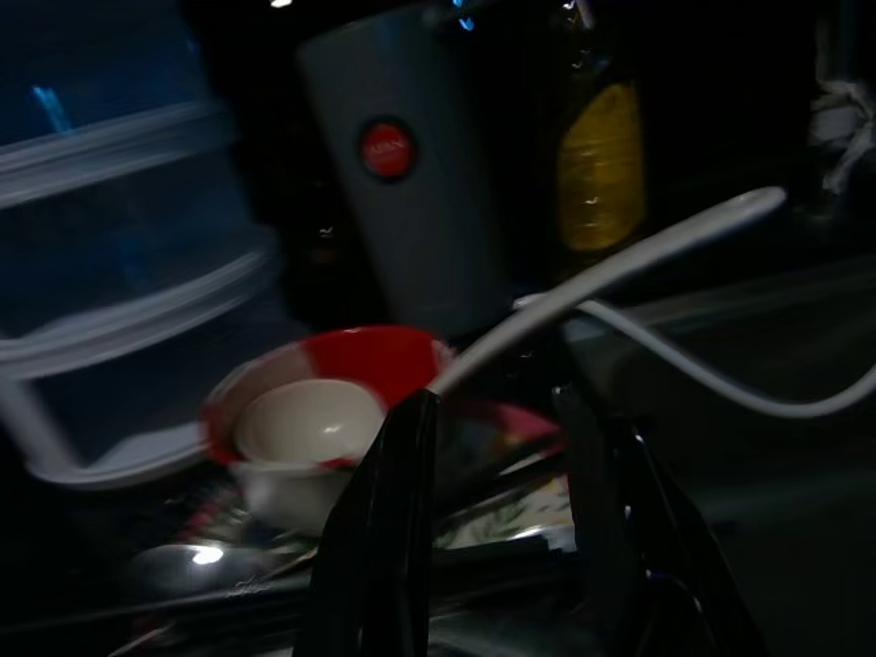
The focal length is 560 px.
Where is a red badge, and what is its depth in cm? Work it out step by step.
Location: (388, 144)
Opposite edges: (387, 119), (387, 178)
Size in the image = 178 - 119 = 59 px
Physical size ≈ 3.9 cm
Distance from the camera = focal length · physical size / size in the image = 560 · 3.9 / 59 = 37.0 cm
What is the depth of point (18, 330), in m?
0.345
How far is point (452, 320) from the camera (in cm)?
44.3
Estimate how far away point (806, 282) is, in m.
0.462
